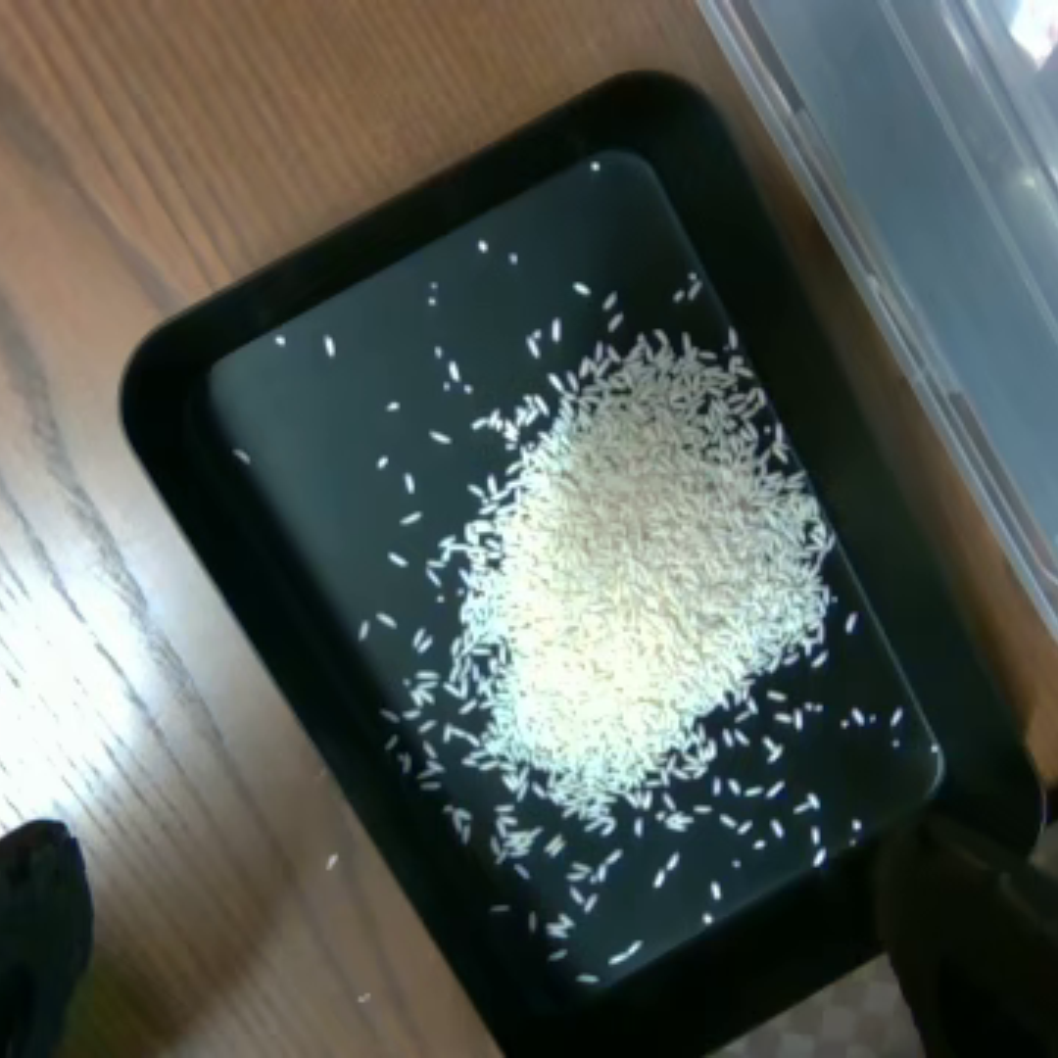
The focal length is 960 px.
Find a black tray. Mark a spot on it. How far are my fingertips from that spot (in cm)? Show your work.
Where the fingertips would meet: at (467, 868), depth ≈ 9.5 cm
Black tray: at (609, 195), depth ≈ 30.0 cm
Ahead = object depth - fingertip depth = 30.0 - 9.5 = 20.5 cm
Right of the fingertips ≈ 4.3 cm
Down from the fingertips ≈ -13.9 cm
Distance = sqrt(ahead^2 + right^2 + down^2) = sqrt(20.5^2 + 4.3^2 + (-13.9)^2) = 25.1 cm
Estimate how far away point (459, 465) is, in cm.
30.5
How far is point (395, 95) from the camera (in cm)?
29.3
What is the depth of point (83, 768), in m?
0.308
